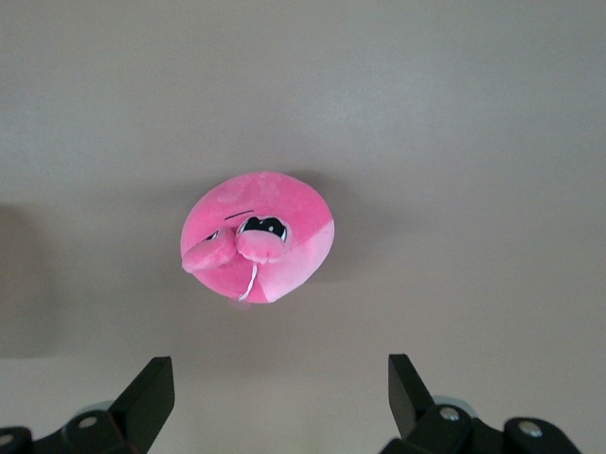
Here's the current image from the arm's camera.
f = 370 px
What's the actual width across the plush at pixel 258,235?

16.0 cm

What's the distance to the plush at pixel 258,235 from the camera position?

35.3 cm

